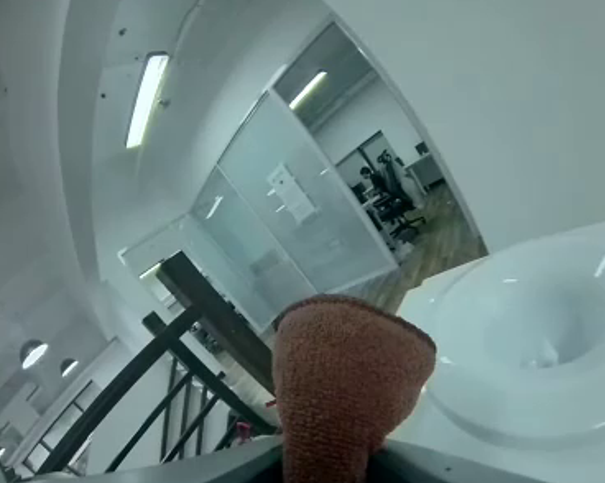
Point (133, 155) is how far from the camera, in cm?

313.0

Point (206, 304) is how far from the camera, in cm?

118.8

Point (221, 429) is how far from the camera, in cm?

196.1

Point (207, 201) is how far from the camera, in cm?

373.0

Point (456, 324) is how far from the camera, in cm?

14.9

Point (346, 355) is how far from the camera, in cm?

7.1

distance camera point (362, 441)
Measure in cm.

6.0

